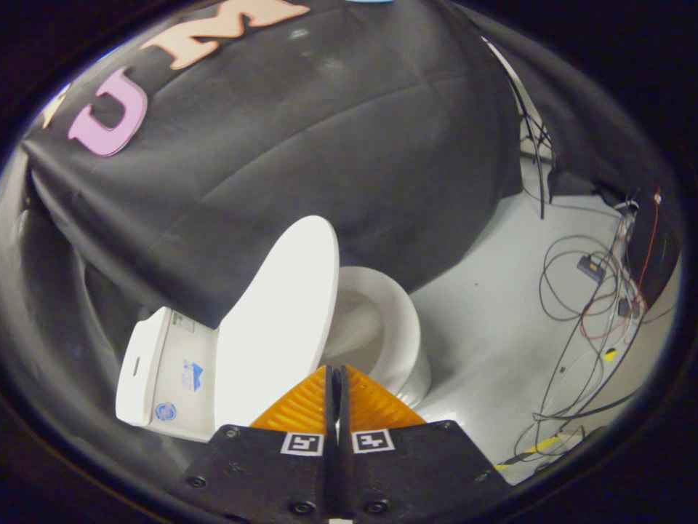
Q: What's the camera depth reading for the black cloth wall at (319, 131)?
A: Estimated at 41cm.
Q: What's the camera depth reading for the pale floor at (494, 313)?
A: Estimated at 48cm.
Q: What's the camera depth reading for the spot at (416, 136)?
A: Estimated at 44cm.
